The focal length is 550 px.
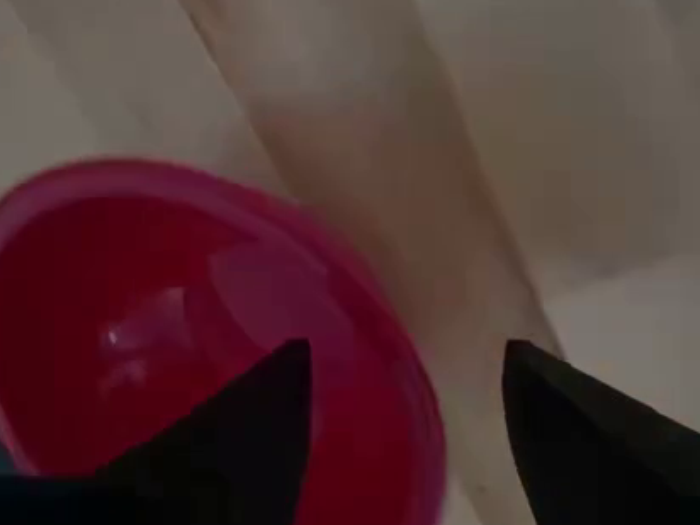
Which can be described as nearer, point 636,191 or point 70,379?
point 636,191

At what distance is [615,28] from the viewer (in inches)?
4.29

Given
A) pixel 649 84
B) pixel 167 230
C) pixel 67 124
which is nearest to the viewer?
pixel 649 84

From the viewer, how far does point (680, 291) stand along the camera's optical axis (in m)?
0.12

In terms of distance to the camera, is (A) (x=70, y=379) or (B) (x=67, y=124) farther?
(B) (x=67, y=124)

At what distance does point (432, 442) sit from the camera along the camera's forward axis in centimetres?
11.0

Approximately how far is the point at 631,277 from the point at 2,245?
0.463 feet

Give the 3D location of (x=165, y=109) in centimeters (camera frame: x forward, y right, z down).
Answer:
(15.3, -5.1, -4.2)

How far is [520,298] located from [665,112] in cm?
5.3

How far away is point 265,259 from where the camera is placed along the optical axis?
0.470 ft

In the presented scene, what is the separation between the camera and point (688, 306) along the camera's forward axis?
0.411 feet

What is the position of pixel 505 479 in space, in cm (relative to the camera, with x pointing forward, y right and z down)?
(16.3, 4.6, 6.4)

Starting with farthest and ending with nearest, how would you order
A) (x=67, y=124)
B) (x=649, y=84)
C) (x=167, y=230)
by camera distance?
(x=67, y=124) → (x=167, y=230) → (x=649, y=84)

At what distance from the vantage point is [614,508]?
6.7cm

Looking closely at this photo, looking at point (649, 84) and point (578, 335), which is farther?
point (578, 335)

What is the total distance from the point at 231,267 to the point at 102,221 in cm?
3.4

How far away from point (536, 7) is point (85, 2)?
116 mm

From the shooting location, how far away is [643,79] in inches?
4.36

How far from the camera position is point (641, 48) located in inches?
4.29

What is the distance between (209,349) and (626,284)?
0.11 meters

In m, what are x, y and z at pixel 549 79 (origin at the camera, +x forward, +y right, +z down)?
(0.117, 0.042, -0.039)

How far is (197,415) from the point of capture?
0.07 m
